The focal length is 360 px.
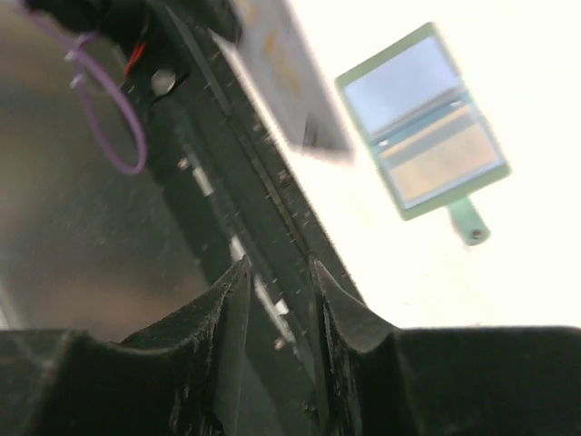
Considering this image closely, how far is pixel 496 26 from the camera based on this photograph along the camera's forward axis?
0.31 meters

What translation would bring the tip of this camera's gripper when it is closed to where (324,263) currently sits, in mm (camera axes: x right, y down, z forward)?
(40, 28, 235)

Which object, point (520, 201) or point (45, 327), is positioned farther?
point (45, 327)

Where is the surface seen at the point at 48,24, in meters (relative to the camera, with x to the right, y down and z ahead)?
(-0.335, -0.267, 0.483)

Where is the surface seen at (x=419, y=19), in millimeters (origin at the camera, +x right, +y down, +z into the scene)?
(119, -188, 331)

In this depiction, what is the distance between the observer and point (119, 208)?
1.536 feet

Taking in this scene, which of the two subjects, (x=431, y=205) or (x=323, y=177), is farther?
(x=323, y=177)

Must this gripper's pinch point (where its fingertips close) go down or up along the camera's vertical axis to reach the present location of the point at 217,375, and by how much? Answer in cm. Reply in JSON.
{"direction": "down", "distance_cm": 1.8}

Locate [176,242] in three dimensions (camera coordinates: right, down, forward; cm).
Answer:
(-14.5, 2.9, 44.3)

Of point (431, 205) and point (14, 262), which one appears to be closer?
point (431, 205)

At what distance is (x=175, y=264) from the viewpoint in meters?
0.45

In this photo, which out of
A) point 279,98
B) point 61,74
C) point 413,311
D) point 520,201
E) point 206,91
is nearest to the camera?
point 279,98

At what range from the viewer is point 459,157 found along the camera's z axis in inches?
12.75

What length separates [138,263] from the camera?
0.47 m

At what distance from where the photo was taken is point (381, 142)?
0.34 m

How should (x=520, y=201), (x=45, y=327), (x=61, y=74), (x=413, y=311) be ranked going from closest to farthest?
1. (x=520, y=201)
2. (x=413, y=311)
3. (x=61, y=74)
4. (x=45, y=327)

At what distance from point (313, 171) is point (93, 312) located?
0.38m

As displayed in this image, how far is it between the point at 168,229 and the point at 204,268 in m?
0.07

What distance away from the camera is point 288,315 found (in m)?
0.40

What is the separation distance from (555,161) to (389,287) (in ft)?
0.60

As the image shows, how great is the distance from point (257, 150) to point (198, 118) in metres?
0.09

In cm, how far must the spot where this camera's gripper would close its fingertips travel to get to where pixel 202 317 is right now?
6.4

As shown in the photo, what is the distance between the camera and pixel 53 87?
49.1 cm

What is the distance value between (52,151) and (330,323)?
561 mm

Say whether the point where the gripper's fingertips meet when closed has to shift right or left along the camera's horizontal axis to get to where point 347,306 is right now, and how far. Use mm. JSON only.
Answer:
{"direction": "right", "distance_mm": 20}

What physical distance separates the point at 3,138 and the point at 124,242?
27.2 cm

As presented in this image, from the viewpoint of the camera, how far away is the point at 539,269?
0.32 metres
